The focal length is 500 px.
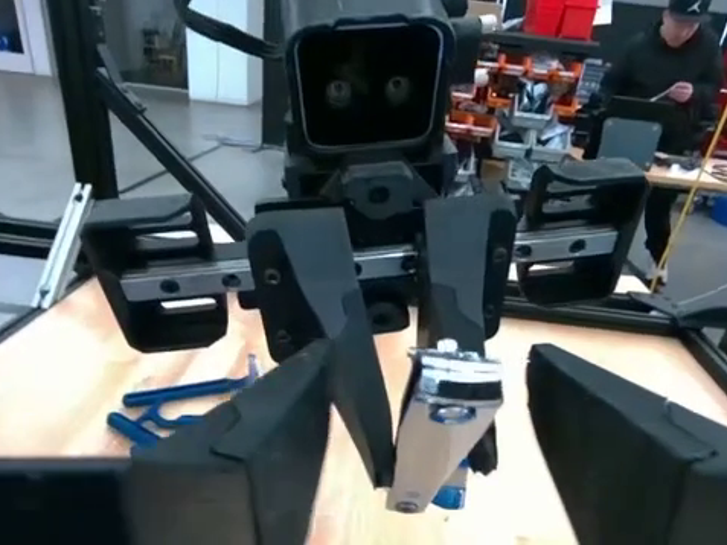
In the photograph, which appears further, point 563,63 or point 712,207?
point 712,207

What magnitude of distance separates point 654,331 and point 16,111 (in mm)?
5230

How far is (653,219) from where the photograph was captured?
2.44 m

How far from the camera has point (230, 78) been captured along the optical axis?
528.6cm

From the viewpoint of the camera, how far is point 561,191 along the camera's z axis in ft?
0.55

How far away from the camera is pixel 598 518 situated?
7.6 centimetres

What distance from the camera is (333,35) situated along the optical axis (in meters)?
0.15

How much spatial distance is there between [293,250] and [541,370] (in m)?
0.08

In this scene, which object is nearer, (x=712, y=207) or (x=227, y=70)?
(x=712, y=207)

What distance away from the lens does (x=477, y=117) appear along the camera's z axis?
2094mm

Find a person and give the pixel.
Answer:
(669,60)

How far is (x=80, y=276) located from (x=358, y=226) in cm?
54.5

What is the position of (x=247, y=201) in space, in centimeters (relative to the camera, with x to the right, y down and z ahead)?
(-77.1, -47.3, 331.8)

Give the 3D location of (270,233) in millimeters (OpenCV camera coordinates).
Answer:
(-28, -12, 152)

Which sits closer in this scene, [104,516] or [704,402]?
[104,516]

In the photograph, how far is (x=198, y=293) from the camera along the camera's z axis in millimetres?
176

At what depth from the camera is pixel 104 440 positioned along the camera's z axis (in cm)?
37.6

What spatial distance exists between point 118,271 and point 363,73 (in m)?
0.10
